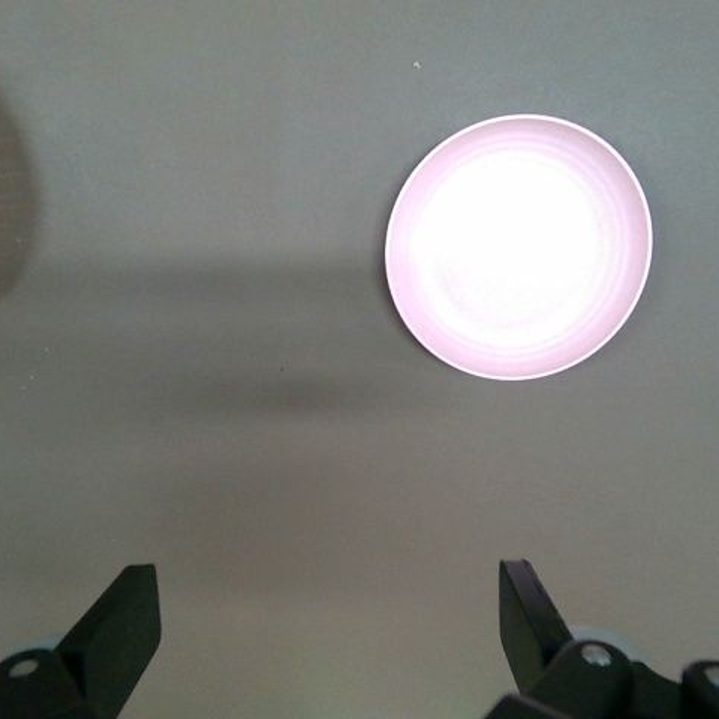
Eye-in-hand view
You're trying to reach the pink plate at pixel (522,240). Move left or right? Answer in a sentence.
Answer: Relative to my fingers, the pink plate is on my right.
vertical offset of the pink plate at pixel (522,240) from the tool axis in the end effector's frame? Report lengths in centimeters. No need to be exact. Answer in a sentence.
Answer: The up/down offset of the pink plate at pixel (522,240) from the tool axis, in gripper coordinates, is 12 centimetres up.
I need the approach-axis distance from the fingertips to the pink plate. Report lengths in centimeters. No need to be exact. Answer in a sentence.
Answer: In the gripper's forward direction, the gap from the tips to the pink plate measures 30 centimetres.
